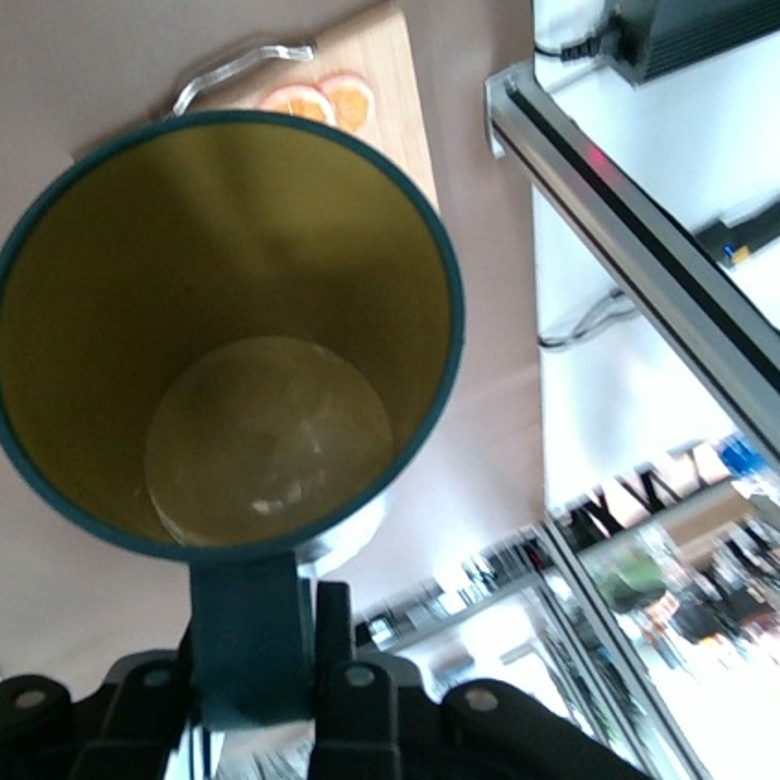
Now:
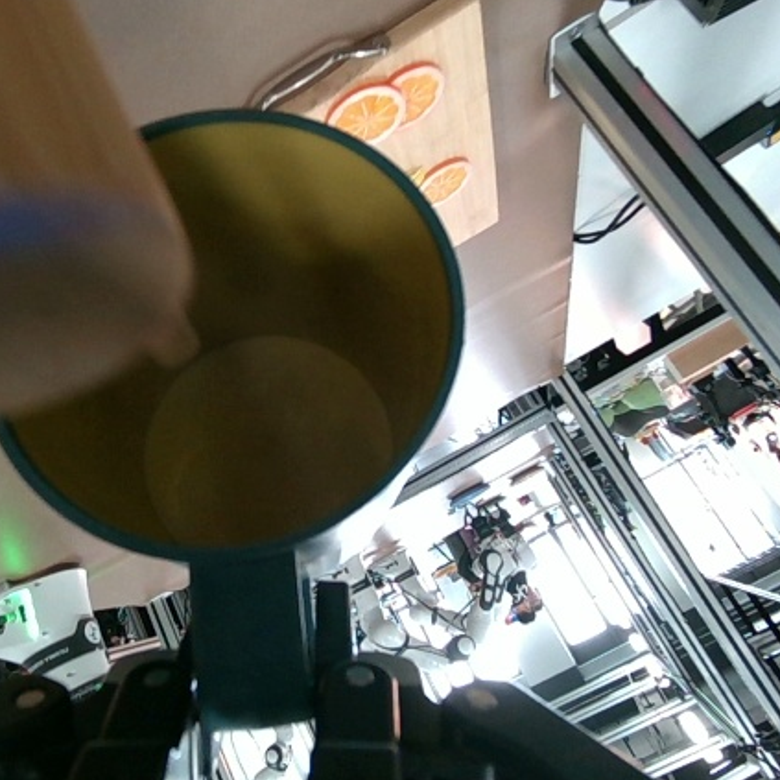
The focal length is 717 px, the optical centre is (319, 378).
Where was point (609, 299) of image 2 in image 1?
[588, 436]
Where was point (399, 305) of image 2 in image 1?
moved
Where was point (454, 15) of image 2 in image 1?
[379, 28]
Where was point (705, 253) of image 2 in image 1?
[635, 275]
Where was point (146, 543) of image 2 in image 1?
on the gripper
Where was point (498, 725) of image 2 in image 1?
on the gripper
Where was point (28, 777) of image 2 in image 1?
on the gripper
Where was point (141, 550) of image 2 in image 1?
on the gripper
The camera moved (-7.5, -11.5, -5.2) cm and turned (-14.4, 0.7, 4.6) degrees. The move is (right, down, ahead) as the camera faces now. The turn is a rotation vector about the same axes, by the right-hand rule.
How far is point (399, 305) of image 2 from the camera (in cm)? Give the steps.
In image 1: it moved, so can't triangulate
Estimated depth ~ 14.2 cm
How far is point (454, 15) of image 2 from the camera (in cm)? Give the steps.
In image 1: (379, 28)
Lens distortion: small
With the camera's turn undone = (379, 28) rotated by (14.4, -0.7, -4.6) degrees = (339, -236)
Parallax in y = -236 - 15 = -251 px
Pixels from centre = -236 - 378 = -614 px
Depth = (focal length * move down - pixels from centre * move ahead) / parallax = (717 * (-11.5) - (-614) * (-5.2)) / (-251) = (-8245.5 - 3192.8) / (-251) = -11438.3 / (-251) = 45.6 cm
